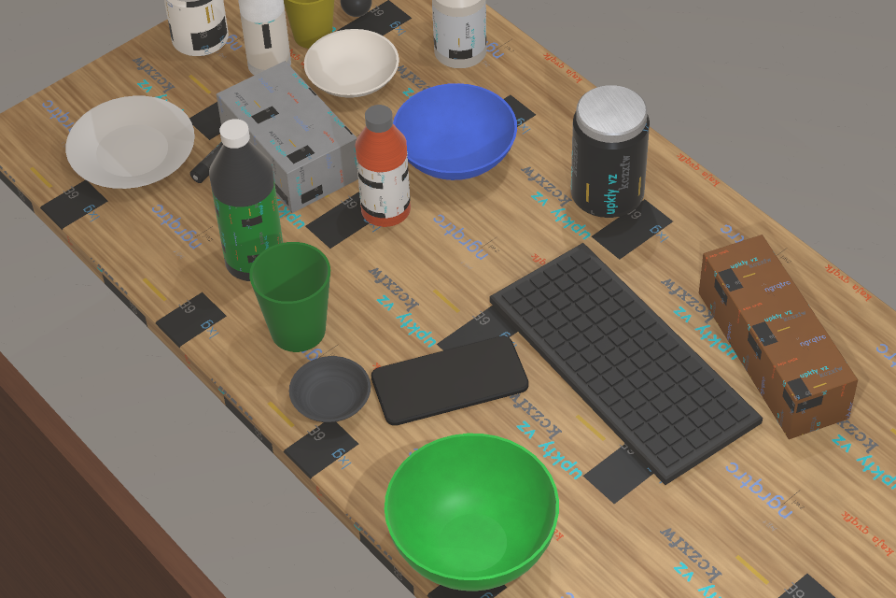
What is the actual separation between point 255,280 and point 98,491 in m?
0.51

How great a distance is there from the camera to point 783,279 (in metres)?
2.04

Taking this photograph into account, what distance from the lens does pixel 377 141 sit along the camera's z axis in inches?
82.83

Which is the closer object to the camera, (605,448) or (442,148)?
(605,448)

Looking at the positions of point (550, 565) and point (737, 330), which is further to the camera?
point (737, 330)

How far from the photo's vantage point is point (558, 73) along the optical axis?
7.697 ft

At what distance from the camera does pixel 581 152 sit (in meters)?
2.13

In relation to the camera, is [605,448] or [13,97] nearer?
[605,448]

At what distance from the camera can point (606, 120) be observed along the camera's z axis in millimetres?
2101

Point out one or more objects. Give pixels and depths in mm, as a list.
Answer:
- bottle [383, 169]: 2122 mm
- bowl [471, 510]: 1942 mm

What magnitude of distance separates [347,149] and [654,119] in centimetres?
109.6

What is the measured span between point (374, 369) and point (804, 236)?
116.0 cm

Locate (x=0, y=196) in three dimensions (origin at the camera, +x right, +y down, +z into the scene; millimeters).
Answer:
(-723, -165, 3114)

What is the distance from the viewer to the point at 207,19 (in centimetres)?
233.5

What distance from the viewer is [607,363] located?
2040mm

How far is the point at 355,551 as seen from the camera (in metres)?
2.67

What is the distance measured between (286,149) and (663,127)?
1130 millimetres

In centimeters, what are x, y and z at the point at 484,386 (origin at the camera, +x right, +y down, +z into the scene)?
(3.9, 9.2, 203.7)
